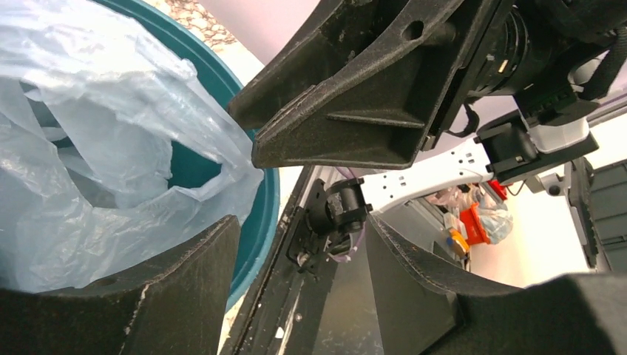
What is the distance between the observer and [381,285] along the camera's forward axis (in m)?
0.11

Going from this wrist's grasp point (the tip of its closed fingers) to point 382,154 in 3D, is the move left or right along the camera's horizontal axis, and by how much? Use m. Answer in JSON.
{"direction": "right", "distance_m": 0.040}

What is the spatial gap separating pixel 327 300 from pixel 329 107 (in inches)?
20.48

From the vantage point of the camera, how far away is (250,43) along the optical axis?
0.74m

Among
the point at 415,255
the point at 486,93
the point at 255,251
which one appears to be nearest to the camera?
the point at 415,255

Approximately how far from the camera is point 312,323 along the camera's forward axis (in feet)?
1.80

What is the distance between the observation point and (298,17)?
67.4 centimetres

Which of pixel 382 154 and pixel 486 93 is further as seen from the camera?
pixel 486 93

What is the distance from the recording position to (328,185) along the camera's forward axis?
27.84 inches

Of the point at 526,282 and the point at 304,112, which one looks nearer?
the point at 304,112

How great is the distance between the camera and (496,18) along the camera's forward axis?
132 mm

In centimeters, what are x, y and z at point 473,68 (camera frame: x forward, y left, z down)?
(14.6, -7.2, -5.2)

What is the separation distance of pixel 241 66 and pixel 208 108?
1.861 ft

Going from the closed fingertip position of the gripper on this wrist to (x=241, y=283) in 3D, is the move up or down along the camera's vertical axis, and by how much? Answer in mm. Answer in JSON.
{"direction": "down", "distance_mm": 45}

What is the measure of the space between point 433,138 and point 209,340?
13.6cm

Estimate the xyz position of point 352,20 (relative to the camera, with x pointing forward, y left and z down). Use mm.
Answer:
(159, -18, -80)

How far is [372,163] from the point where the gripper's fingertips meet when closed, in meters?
0.04

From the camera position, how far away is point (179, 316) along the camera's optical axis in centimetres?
8.0

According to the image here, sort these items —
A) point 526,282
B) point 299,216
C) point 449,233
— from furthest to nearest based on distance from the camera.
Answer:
point 526,282 > point 449,233 > point 299,216

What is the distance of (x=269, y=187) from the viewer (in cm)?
25.3

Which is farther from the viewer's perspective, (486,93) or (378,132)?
(486,93)

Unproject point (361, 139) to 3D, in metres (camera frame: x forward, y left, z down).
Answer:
(0.152, -0.021, -0.020)

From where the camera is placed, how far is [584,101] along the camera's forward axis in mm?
221

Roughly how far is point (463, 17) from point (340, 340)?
0.57 m

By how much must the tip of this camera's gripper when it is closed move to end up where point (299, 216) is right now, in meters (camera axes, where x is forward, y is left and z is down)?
(0.467, 0.027, 0.049)

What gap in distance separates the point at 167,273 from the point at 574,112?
0.28 m

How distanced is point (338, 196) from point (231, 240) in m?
0.42
